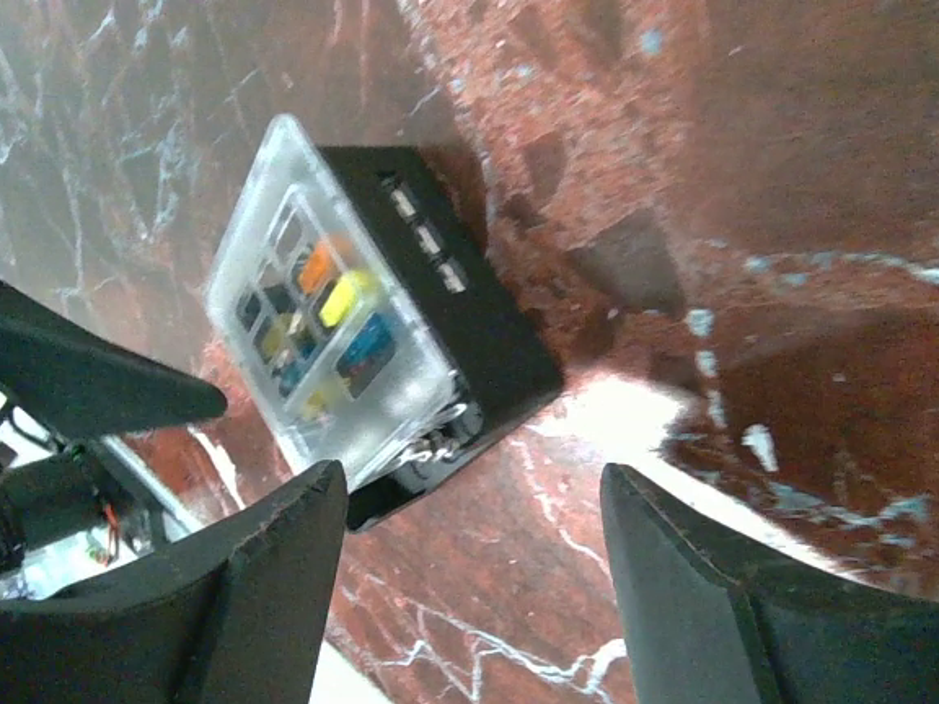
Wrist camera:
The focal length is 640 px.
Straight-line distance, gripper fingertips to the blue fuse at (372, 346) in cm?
Roughly 3.9 centimetres
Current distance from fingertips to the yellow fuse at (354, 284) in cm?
Roughly 5.4 centimetres
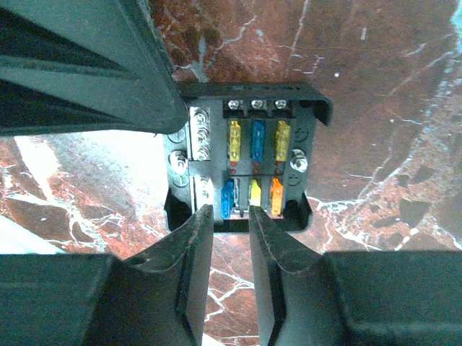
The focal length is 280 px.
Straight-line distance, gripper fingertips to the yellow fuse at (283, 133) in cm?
Roughly 5.0 centimetres
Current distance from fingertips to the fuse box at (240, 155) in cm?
Roughly 3.1 centimetres
